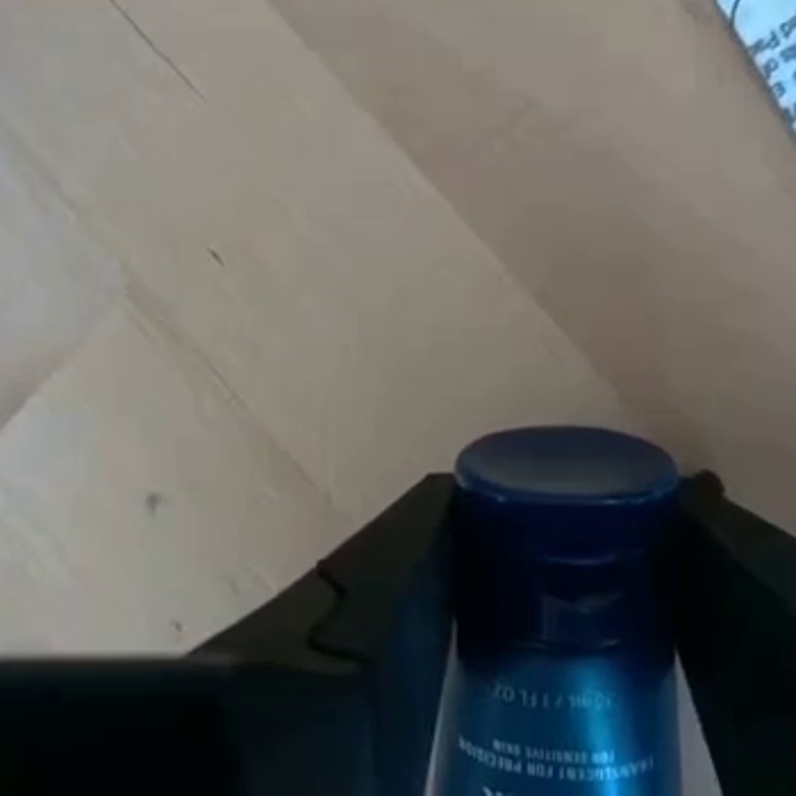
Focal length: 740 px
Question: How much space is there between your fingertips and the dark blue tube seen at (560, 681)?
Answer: approximately 28mm

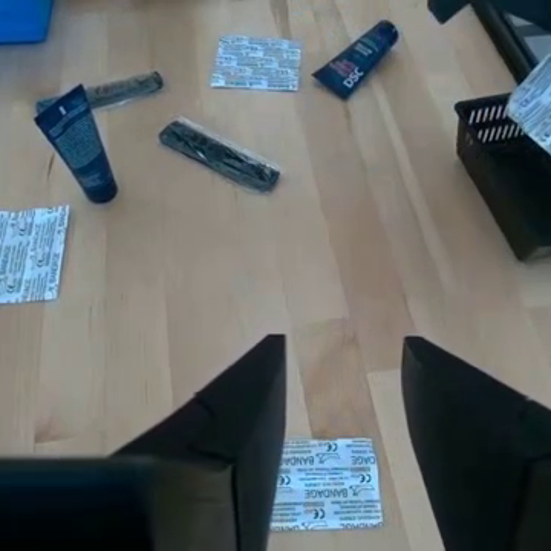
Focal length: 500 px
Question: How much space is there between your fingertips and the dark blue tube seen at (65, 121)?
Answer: approximately 342mm

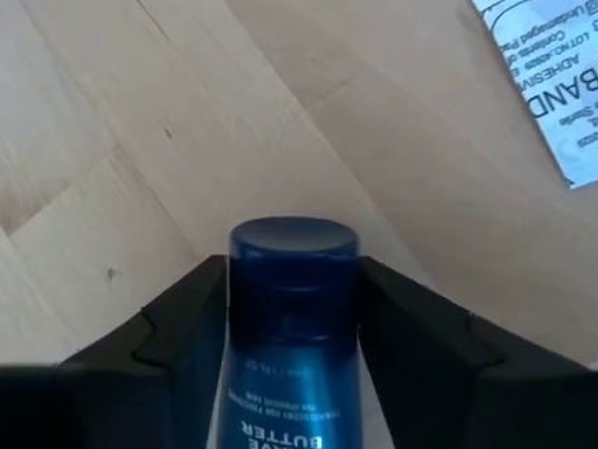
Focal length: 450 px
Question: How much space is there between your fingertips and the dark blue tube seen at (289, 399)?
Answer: approximately 30mm

